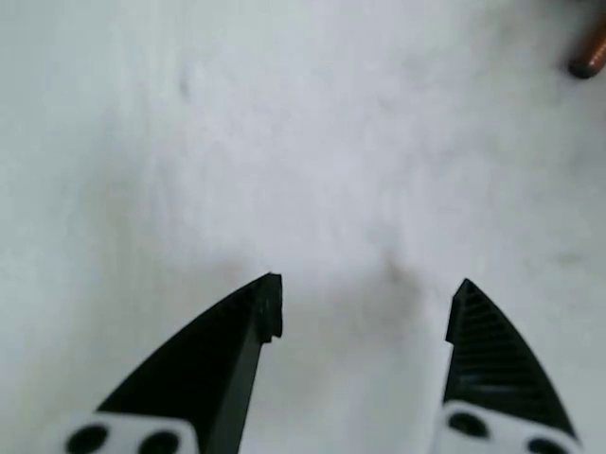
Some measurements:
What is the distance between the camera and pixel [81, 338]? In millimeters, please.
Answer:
162 mm.
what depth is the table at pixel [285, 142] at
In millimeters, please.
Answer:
161 mm.
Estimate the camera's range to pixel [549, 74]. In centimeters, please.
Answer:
14.7 cm.
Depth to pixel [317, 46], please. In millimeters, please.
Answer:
167 mm.
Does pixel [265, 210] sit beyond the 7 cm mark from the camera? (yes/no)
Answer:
Yes.
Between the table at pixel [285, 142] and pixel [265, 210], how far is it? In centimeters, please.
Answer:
2.7 cm.
